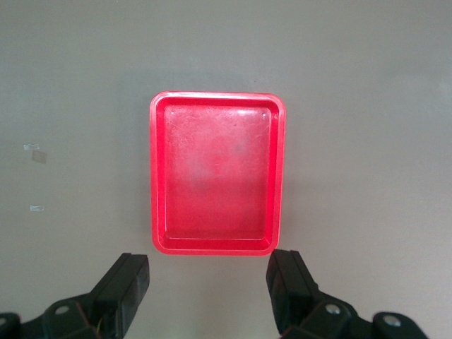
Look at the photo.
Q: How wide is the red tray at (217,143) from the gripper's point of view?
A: I'd say 0.265 metres.
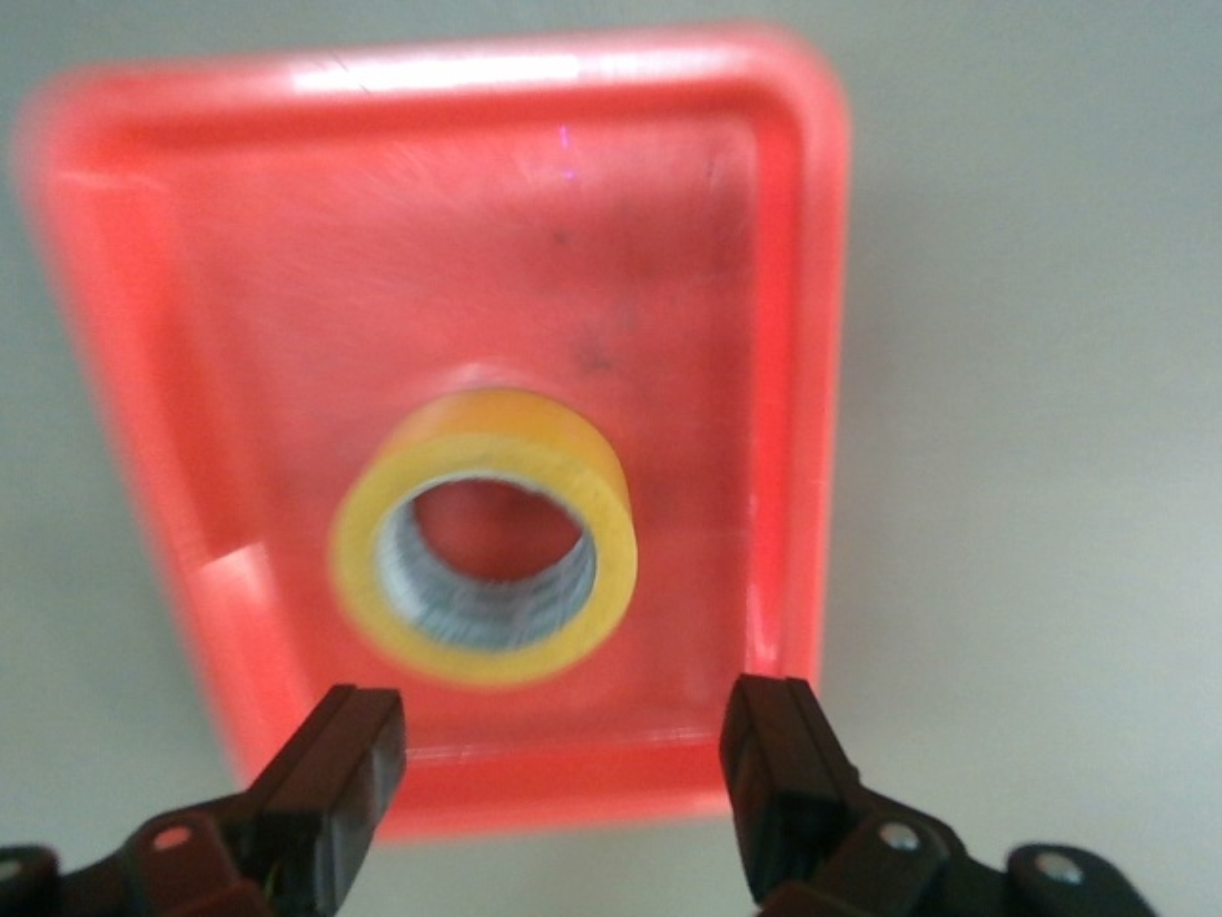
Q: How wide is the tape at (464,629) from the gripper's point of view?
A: I'd say 0.112 metres.
